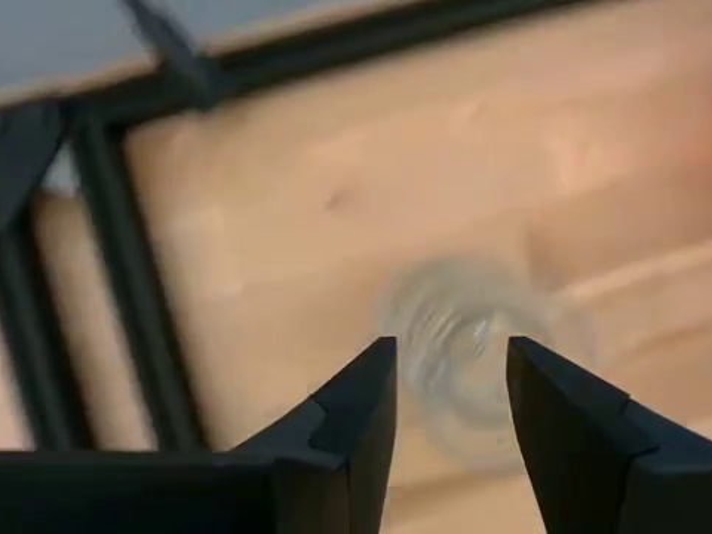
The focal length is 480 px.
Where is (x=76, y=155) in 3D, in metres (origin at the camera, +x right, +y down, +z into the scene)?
(-0.137, -0.055, 0.252)

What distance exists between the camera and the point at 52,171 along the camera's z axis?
251mm

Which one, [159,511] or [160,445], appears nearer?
[159,511]

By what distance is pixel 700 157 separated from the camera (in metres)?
0.256

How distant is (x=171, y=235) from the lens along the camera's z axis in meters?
0.267

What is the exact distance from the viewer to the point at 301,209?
0.264m

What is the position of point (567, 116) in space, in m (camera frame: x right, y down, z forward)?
(0.120, -0.085, 0.260)

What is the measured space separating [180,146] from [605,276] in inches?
9.61

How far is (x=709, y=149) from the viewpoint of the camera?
0.256 metres

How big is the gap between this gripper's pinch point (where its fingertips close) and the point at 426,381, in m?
0.156

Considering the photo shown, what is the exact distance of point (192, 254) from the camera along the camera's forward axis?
0.266m

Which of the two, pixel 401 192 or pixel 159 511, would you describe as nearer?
pixel 159 511

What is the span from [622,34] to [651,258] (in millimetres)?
130

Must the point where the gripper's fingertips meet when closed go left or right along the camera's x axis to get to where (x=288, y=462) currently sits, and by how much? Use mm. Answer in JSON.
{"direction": "left", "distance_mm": 27}

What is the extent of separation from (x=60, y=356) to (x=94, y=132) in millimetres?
113

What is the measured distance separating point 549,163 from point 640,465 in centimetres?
23.4

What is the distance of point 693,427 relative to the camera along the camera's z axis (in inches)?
9.78

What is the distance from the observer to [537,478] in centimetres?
8.4

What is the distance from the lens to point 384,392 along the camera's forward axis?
3.09 inches

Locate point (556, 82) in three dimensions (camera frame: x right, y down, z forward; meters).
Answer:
(0.114, -0.105, 0.261)

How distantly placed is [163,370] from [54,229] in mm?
90

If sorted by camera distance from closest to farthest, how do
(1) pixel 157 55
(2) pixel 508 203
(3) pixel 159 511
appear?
(3) pixel 159 511
(1) pixel 157 55
(2) pixel 508 203

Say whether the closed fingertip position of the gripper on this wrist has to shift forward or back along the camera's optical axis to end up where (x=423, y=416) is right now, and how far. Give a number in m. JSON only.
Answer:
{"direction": "forward", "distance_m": 0.149}

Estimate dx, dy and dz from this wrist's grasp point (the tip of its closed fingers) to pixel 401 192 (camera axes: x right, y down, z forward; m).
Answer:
(0.004, -0.061, 0.155)

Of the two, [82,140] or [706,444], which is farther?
[82,140]

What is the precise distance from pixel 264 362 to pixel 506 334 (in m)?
0.131

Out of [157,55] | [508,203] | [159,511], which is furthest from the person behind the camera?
[508,203]
